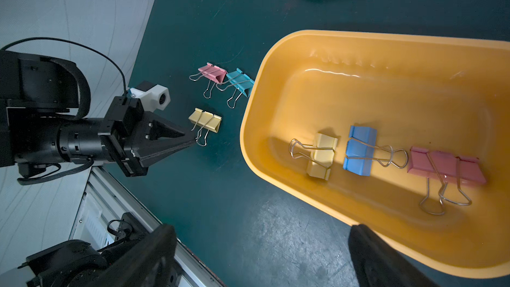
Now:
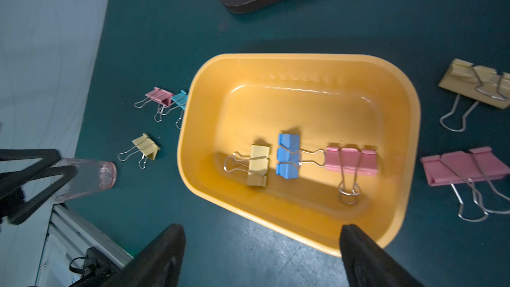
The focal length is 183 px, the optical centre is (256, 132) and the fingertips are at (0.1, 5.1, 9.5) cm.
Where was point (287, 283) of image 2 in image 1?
out of view
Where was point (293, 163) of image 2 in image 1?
[367, 159]
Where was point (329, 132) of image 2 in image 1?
[416, 131]
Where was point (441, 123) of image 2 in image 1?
out of view
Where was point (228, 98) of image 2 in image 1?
[292, 81]
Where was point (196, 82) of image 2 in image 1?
[269, 58]
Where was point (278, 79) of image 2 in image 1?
[358, 66]
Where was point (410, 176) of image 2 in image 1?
out of view
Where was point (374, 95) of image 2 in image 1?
[485, 95]
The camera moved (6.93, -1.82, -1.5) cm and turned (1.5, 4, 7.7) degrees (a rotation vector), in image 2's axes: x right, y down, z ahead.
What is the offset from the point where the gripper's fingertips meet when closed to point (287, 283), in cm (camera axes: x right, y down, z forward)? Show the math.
In image 1: out of view, so can't triangulate
Depth ≈ 23.0 cm
Right of the camera ≈ 3.9 cm
Down from the camera ≈ 17.8 cm
From the fingertips = (right, down, depth) − fingertips = (3.9, 17.8, 23.0) − (0.1, 5.1, 9.5) = (3.8, 12.7, 13.5) cm
Between the fingers? no
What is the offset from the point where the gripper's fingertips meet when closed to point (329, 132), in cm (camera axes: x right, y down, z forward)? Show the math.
In image 1: (416, 131)
Lens distortion: small
With the camera's turn undone = (416, 131) rotated by (-1.5, -4, -7.7) degrees = (393, 116)
Disparity in x = 393 − 329 = 64 px
Pixels from centre = 393 − 256 = 137 px
Depth = (focal length × move right − pixels from centre × move ahead) / disparity = (183 × 6.93 − 137 × (-1.5)) / 64 = (1268.19 − (-205.5)) / 64 = 1473.69 / 64 = 23.0 cm
Right of the camera = (x − centre x) × depth / focal length = (329 − 256) × 23.0 / 183 = 9.2 cm
Down from the camera = (y − centre y) × depth / focal length = (132 − 132) × 23.0 / 183 = 0.0 cm
From the fingertips = (right, down, depth) − fingertips = (9.2, 0.0, 23.0) − (0.1, 5.1, 9.5) = (9.1, -5.1, 13.5) cm
Between the fingers? no
